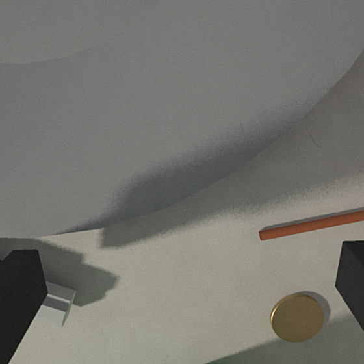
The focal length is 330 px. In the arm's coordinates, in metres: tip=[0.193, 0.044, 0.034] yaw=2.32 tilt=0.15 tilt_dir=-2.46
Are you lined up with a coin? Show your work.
Coin: pixel (297, 318)
Spot straight below the gripper: (188, 246)
Gap right in the picture ~ 0.041 m
Gap up in the picture ~ -0.032 m
Picture right, in the arm's axes = (cos(yaw), sin(yaw)) = (cos(2.32), sin(2.32)) = (-0.681, 0.732)
Picture up, in the arm's axes = (-sin(yaw), cos(yaw)) = (-0.732, -0.681)
Move = gap right * picture right + gap up * picture up = 0.041 * (-0.681, 0.732) + (-0.032) * (-0.732, -0.681) = (-0.004, 0.052) m
New position = tip + move = (0.193, 0.044) + (-0.004, 0.052) = (0.189, 0.096) m
Distance to move = sqrt((-0.004)**2 + 0.052**2) = 0.052 m
Lined up (within 0.02 m)? 0.052 >= 0.02, so no
